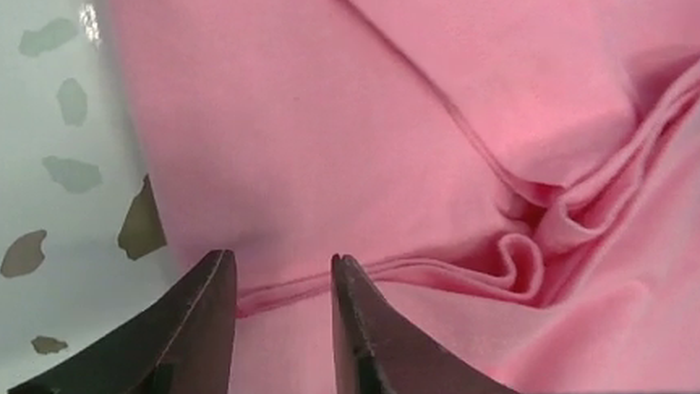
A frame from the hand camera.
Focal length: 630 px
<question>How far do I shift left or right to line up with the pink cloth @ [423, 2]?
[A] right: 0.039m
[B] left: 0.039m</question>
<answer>[A]</answer>
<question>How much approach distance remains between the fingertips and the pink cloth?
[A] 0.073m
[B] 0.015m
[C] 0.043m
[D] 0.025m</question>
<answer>[A]</answer>
